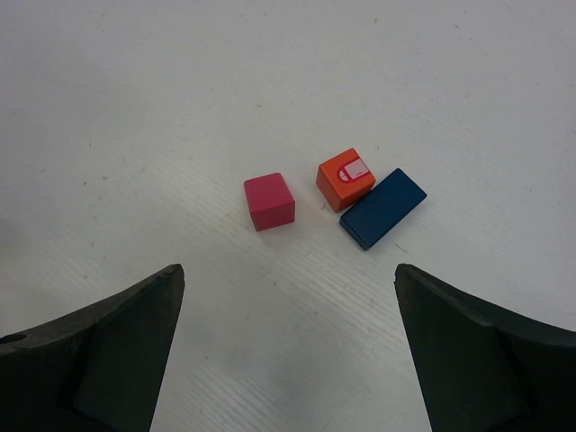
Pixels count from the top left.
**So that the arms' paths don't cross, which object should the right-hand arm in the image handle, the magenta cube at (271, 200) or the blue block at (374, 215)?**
the blue block

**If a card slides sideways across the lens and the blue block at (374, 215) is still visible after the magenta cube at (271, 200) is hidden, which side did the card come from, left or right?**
left

